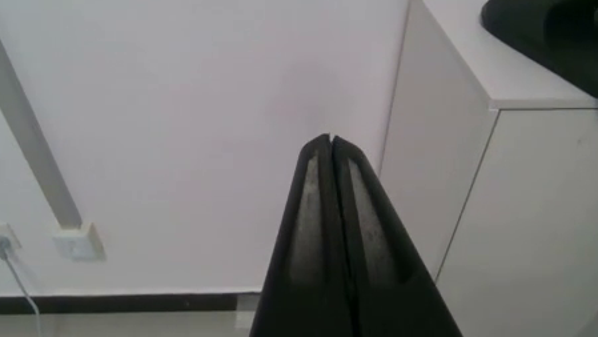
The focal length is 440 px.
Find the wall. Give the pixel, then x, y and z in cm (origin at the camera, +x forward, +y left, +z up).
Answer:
(204, 57), at (55.7, 12.4, 14.3)

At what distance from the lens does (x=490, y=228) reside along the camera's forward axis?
1.350ft

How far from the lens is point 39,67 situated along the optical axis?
549mm

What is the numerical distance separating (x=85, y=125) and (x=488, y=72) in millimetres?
527

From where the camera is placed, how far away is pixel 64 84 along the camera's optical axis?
1.856ft

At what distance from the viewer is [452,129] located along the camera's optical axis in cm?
40.2

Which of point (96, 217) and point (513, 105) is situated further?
point (96, 217)

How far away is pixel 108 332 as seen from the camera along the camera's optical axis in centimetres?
86.7

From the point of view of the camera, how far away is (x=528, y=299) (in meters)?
0.510

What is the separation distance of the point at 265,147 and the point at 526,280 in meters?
0.385

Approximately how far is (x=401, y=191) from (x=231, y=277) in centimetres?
43.0

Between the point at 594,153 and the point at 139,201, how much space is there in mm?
624

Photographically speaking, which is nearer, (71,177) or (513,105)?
(513,105)

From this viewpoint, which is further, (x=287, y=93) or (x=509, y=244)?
(x=287, y=93)

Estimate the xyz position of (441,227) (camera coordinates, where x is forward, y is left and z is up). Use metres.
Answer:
(0.436, -0.143, -0.060)

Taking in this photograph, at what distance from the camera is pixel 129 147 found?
25.06 inches

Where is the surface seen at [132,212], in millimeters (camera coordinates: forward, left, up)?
(722, 283, -75)

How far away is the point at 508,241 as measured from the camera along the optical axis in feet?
1.408
